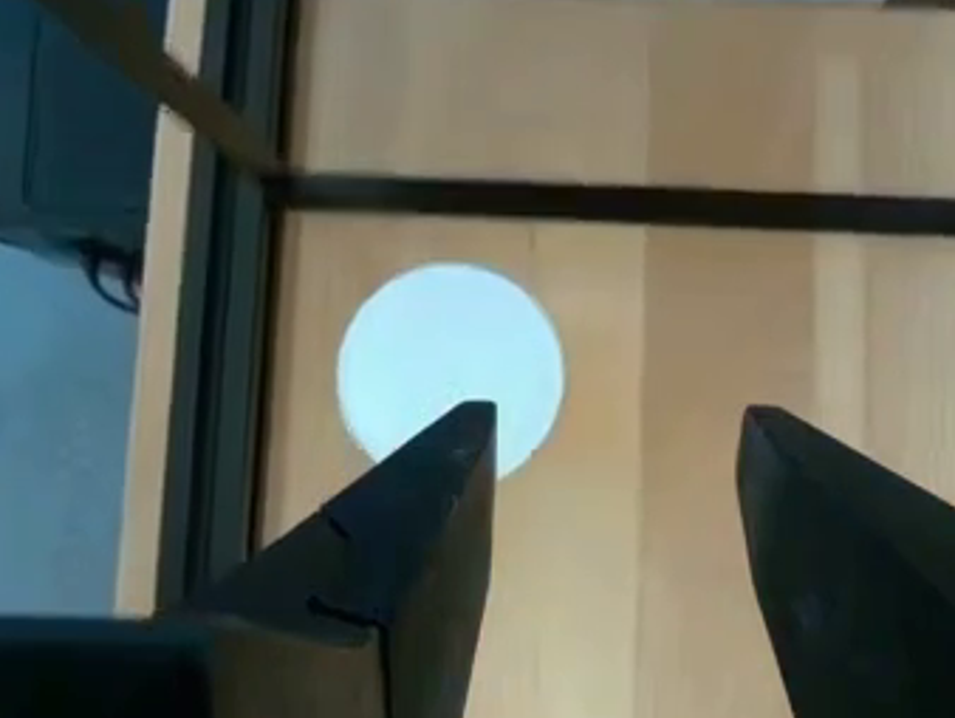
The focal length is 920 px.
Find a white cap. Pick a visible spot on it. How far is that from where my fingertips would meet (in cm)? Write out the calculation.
Where the fingertips would meet: pixel (622, 449), depth ≈ 11.0 cm
White cap: pixel (450, 368), depth ≈ 18.5 cm
Forward = object depth - fingertip depth = 18.5 - 11.0 = 7.5 cm
Right of the fingertips ≈ -2.8 cm
Down from the fingertips ≈ -0.3 cm
Distance = sqrt(forward^2 + right^2 + down^2) = sqrt(7.5^2 + (-2.8)^2 + (-0.3)^2) = 8.0 cm
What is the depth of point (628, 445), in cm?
24.5
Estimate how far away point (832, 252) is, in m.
0.254
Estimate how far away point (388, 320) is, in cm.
18.5
